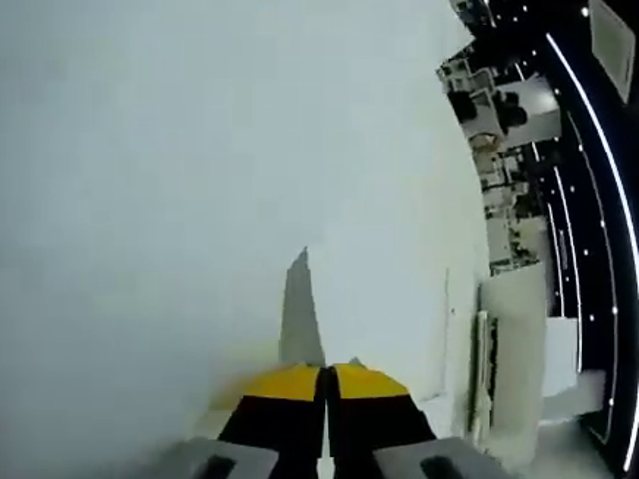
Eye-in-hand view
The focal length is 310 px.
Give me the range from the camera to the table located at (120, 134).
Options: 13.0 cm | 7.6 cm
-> 7.6 cm
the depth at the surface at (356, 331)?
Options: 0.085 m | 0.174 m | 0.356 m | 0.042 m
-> 0.174 m
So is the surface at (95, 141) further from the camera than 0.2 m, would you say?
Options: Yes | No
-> No
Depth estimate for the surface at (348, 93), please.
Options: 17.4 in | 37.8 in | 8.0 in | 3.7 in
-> 8.0 in
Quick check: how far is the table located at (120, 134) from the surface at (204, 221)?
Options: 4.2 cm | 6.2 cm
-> 4.2 cm
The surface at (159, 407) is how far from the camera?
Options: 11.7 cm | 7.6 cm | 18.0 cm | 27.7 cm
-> 7.6 cm
